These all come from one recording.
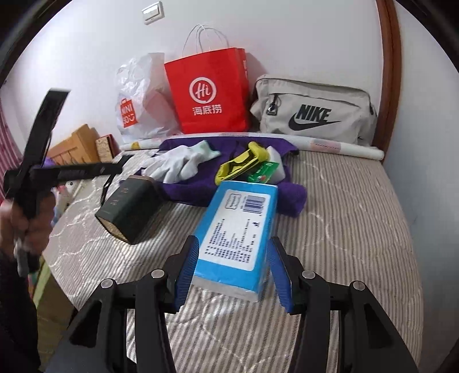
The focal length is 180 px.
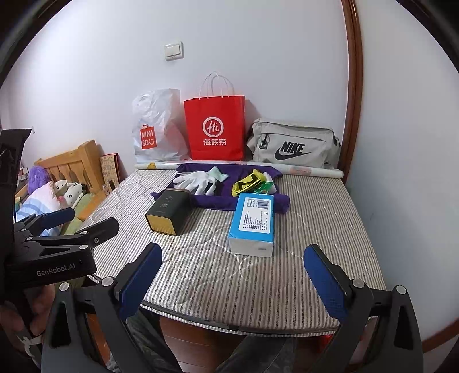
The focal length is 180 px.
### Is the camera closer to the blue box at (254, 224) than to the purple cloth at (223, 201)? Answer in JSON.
{"estimate": true}

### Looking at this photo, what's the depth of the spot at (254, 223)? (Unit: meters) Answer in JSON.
{"estimate_m": 0.368}

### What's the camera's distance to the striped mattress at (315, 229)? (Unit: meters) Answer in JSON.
{"estimate_m": 0.424}

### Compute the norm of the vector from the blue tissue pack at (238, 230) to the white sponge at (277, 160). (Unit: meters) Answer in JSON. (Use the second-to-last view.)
{"estimate_m": 0.158}

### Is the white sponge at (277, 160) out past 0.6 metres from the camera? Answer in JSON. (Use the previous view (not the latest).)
{"estimate": false}

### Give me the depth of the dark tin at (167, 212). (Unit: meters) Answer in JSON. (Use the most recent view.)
{"estimate_m": 0.396}

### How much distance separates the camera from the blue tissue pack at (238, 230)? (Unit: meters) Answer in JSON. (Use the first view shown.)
{"estimate_m": 0.207}

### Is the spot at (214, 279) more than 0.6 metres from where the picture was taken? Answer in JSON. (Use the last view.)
{"estimate": false}

